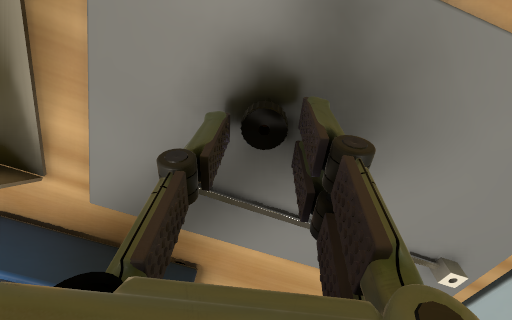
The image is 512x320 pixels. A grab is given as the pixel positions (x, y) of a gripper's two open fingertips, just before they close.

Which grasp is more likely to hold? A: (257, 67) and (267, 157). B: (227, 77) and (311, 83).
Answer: A

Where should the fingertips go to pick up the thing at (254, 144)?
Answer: [[227, 114], [305, 120]]

